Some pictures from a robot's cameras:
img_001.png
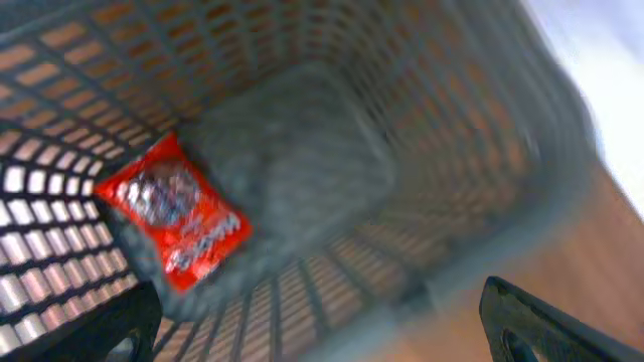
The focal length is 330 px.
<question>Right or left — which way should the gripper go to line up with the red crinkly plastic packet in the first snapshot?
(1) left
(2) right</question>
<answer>(1) left</answer>
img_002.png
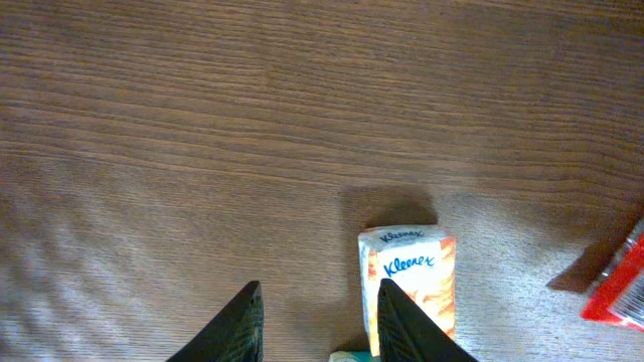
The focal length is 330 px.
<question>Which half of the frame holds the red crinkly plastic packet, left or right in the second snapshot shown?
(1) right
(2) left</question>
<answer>(1) right</answer>
